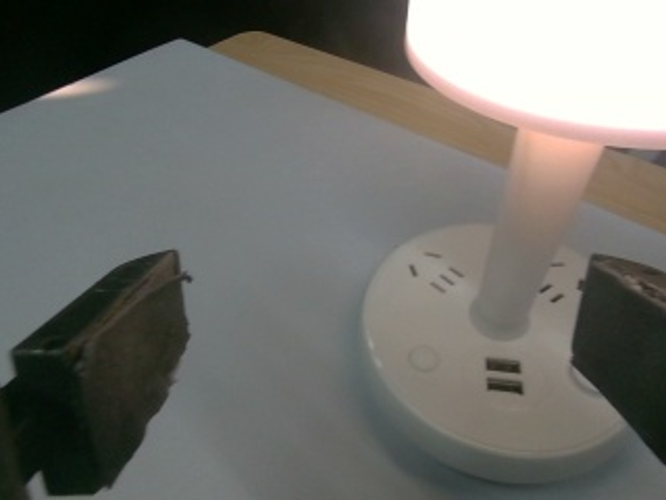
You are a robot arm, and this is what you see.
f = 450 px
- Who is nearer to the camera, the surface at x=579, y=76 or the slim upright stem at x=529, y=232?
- Pretty sure it's the surface at x=579, y=76.
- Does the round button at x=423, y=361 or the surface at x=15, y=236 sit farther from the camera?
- The surface at x=15, y=236, by depth.
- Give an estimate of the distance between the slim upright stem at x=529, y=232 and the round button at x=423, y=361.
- Best guess: 6.7 cm.
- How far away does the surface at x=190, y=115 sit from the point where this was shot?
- Approximately 37.1 cm.
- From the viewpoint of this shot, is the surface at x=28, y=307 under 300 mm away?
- yes
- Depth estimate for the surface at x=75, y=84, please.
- The camera is 42.0 cm from the surface at x=75, y=84.
